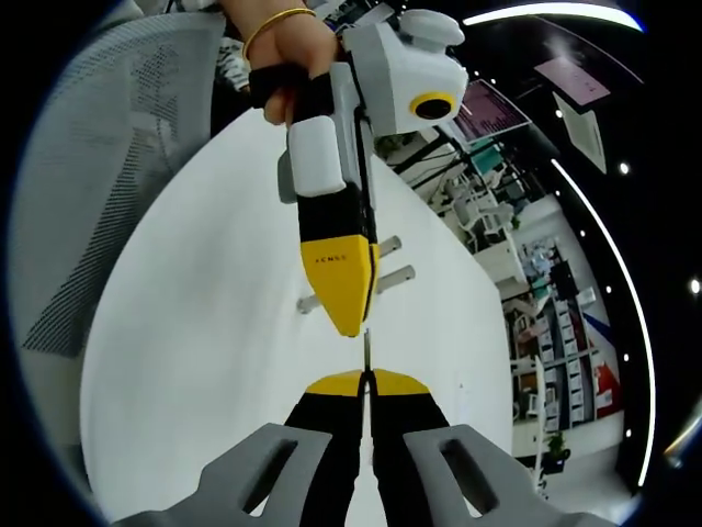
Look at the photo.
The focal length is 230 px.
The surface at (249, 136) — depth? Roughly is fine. 26 cm
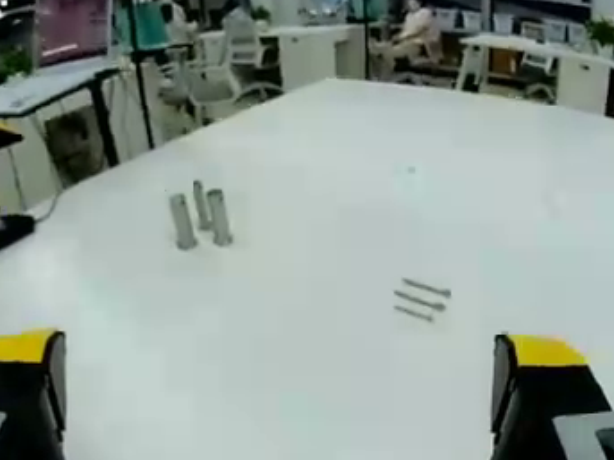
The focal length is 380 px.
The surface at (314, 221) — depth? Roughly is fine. 46 cm
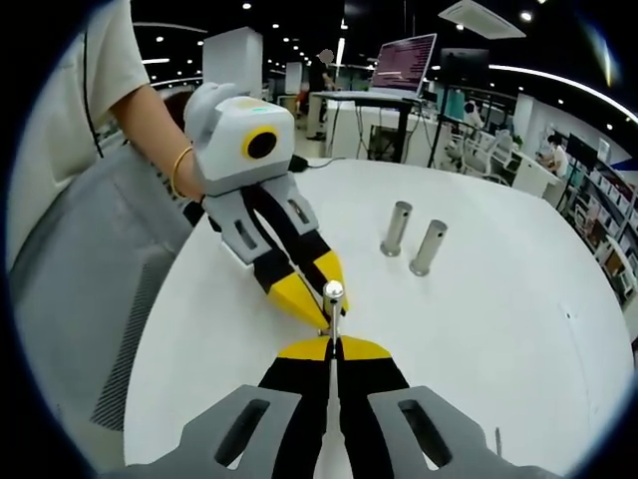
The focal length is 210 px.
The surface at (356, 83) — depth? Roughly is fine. 410 cm
